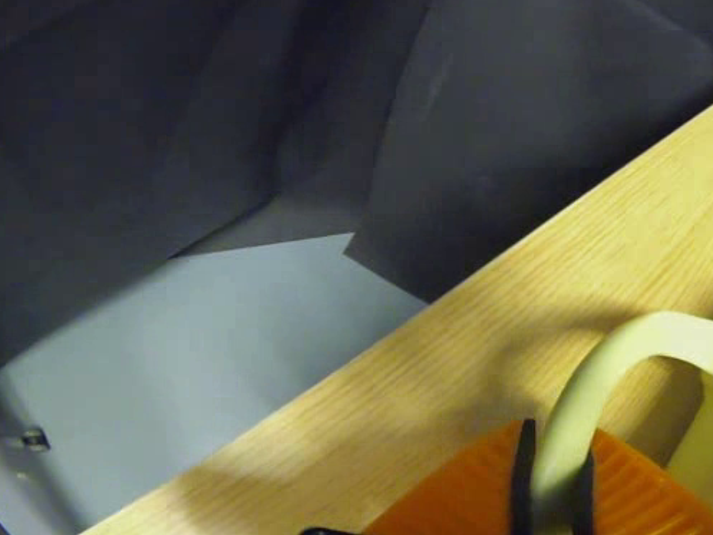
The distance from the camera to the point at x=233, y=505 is 129 millimetres.
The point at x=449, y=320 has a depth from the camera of 163 millimetres.
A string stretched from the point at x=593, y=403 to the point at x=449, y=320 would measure 63 millimetres.
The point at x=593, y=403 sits 116 millimetres from the camera.
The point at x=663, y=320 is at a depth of 134 millimetres.
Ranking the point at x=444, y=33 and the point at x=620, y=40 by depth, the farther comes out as the point at x=444, y=33.
